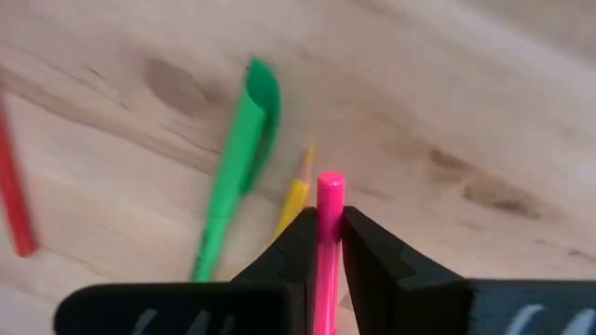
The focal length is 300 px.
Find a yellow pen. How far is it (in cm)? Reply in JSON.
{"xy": [296, 198], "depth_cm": 12.2}
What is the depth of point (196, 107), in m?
0.12
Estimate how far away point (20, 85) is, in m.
0.12
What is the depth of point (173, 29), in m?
0.11
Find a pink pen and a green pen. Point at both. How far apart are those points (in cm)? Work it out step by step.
Pink pen: pixel (331, 184), depth ≈ 9.7 cm
Green pen: pixel (249, 144), depth ≈ 11.1 cm
Difference in the image plane ≈ 3.2 cm
Depth difference = 11.1 - 9.7 = 1.4 cm
Straight-line distance = √(difference in the image plane² + depth difference²) = √(3.2² + 1.4²) = 3.5 cm
